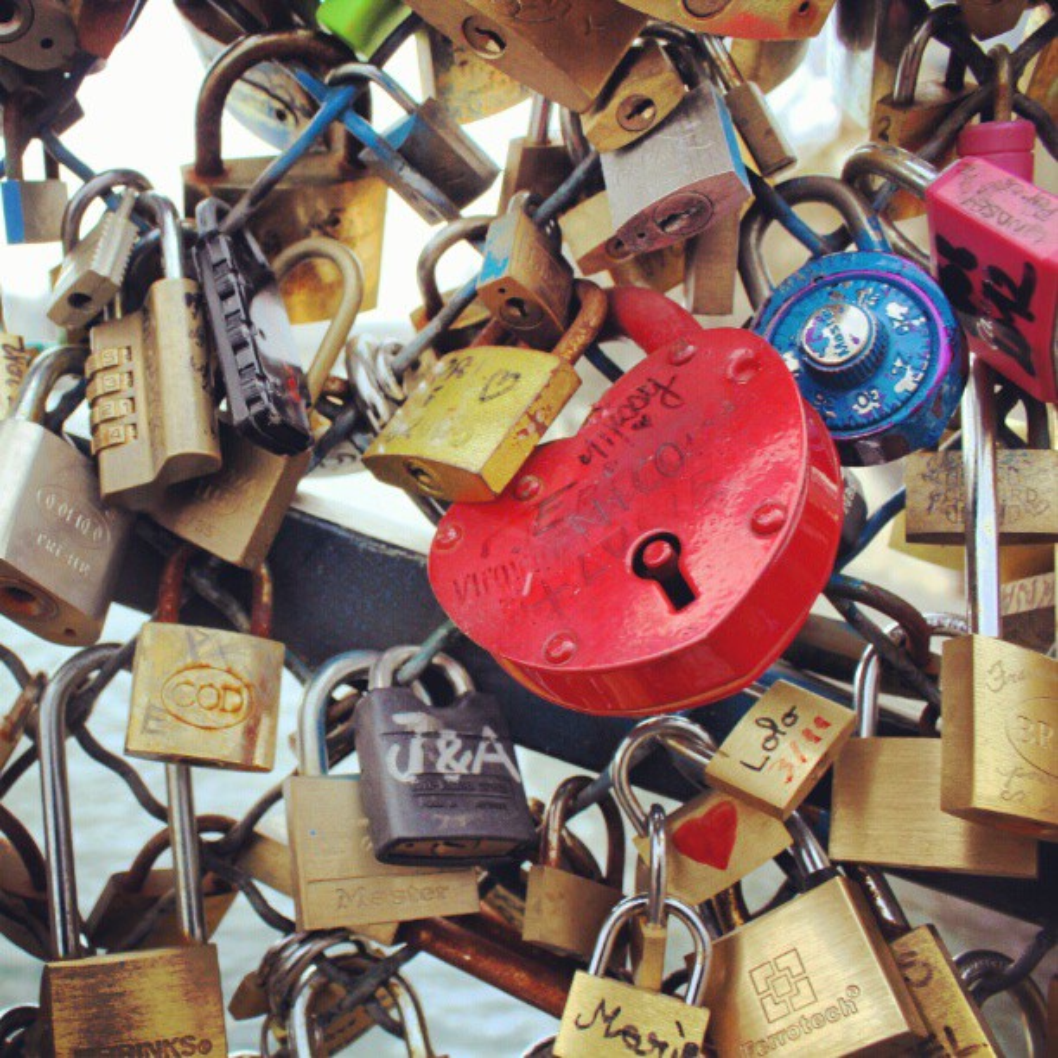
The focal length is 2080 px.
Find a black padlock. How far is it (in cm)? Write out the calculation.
Location: (438, 771)
Endpoints: (381, 656), (481, 861)
Size in pixels = √((481 − 381)² + (861 − 656)²) = 228 px
True size ≈ 5.8 cm
Distance = focal length × true size / size in pixels = 2080 × 5.8 / 228 = 52.9 cm
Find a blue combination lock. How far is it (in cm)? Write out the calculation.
Location: (860, 332)
Endpoints: (777, 187), (925, 446)
Size in pixels = √((925 − 777)² + (446 − 187)²) = 298 px
True size ≈ 7.4 cm
Distance = focal length × true size / size in pixels = 2080 × 7.4 / 298 = 51.7 cm
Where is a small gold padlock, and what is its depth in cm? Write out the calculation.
Location: (483, 414)
Endpoints: (389, 483), (605, 315)
Size in pixels = √((605 − 389)² + (483 − 315)²) = 274 px
True size ≈ 6.7 cm
Distance = focal length × true size / size in pixels = 2080 × 6.7 / 274 = 50.9 cm
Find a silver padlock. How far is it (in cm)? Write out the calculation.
Location: (676, 177)
Endpoints: (612, 254), (726, 108)
Size in pixels = √((726 − 612)² + (254 − 108)²) = 185 px
True size ≈ 4.6 cm
Distance = focal length × true size / size in pixels = 2080 × 4.6 / 185 = 51.7 cm
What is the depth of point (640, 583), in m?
0.47
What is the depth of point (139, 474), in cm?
52.8
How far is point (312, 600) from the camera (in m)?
0.59
